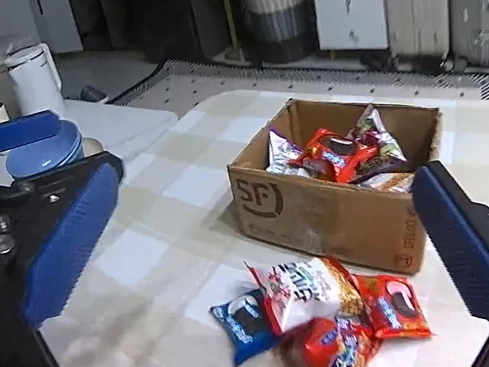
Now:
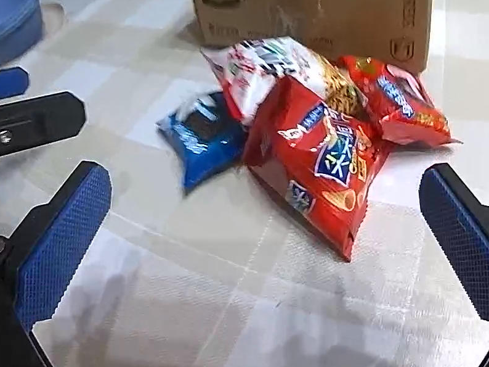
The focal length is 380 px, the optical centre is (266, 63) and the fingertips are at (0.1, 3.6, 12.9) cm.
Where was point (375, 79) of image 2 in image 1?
[376, 298]
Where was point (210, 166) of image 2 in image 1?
[254, 351]
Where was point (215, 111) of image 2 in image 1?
[257, 310]
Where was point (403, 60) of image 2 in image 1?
[403, 267]
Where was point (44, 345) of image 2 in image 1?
out of view
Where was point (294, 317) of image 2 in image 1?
out of view
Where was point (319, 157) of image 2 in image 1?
[332, 361]
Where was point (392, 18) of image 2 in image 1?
[396, 242]
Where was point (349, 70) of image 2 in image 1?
[359, 287]
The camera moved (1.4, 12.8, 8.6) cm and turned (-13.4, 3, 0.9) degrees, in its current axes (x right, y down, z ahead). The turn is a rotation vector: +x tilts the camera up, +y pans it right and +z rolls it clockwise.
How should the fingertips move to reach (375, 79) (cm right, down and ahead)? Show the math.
Match in image 1: (376, 298)
Lens distortion: too large to triangulate
Depth by eye: about 24.2 cm
Right of the camera: about 7.1 cm
Down from the camera: about 1.1 cm
From the fingertips = (right, down, depth) - fingertips = (7.1, 1.1, 24.2) - (0.1, 3.6, 12.9) = (7.0, -2.5, 11.3) cm
If I closed now, would that point be between the fingertips? no
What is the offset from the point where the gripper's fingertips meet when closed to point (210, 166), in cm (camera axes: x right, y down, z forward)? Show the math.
Match in image 1: (254, 351)
Lens distortion: too large to triangulate
Depth by eye: about 25.3 cm
Right of the camera: about -3.9 cm
Down from the camera: about 7.1 cm
From the fingertips = (right, down, depth) - fingertips = (-3.9, 7.1, 25.3) - (0.1, 3.6, 12.9) = (-4.0, 3.5, 12.4) cm
If I closed now, would that point be between the fingertips? no
